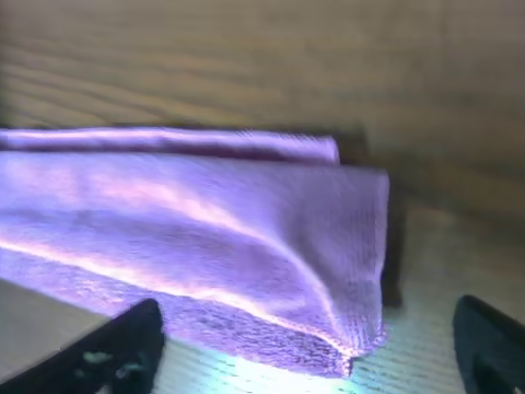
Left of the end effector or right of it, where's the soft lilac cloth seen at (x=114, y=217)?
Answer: left
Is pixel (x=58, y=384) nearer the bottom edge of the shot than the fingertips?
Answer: yes
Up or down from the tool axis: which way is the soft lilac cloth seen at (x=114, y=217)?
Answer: down
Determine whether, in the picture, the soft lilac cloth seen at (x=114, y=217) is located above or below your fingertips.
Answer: above
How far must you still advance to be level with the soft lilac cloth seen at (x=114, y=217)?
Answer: 4.2 inches
